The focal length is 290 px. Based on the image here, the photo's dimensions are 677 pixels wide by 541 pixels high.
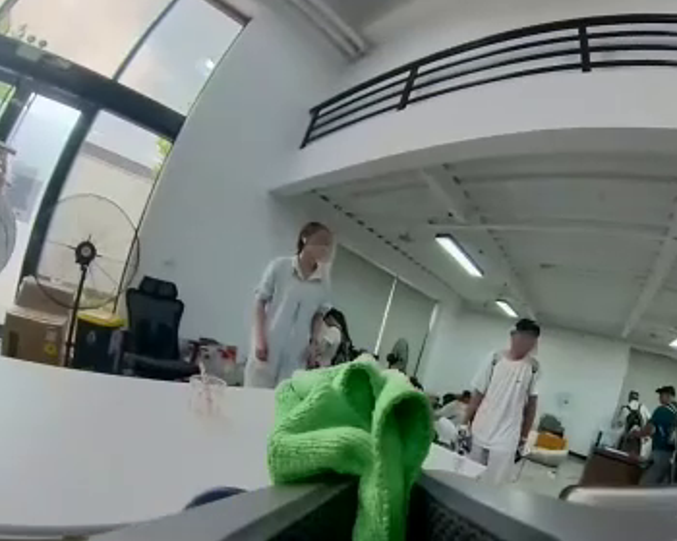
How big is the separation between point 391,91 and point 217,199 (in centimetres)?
216.4

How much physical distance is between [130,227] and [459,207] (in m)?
3.29

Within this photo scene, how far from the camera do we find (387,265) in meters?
5.01

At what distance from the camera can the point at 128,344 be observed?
189.4 cm

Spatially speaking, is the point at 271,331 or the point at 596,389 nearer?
the point at 271,331

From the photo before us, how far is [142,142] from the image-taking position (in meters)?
2.86

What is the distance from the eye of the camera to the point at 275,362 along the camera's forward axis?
64.65 inches

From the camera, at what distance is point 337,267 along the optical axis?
14.673 feet

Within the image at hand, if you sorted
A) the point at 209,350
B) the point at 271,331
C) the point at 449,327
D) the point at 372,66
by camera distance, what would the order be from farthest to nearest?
the point at 449,327, the point at 372,66, the point at 209,350, the point at 271,331

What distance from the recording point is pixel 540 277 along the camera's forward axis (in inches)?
150.72

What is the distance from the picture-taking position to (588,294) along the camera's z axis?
11.617 feet

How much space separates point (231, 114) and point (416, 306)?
4.46 m

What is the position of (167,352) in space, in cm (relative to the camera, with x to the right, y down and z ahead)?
(-144.0, 63.0, 222.5)

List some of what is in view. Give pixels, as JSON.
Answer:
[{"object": "bright green cloth", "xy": [366, 427]}]

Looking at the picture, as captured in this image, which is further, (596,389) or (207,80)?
(596,389)

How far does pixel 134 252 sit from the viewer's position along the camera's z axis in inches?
108.58

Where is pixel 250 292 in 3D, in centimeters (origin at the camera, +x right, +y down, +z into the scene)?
(-105.6, 24.8, 348.2)

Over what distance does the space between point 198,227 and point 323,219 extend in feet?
5.45
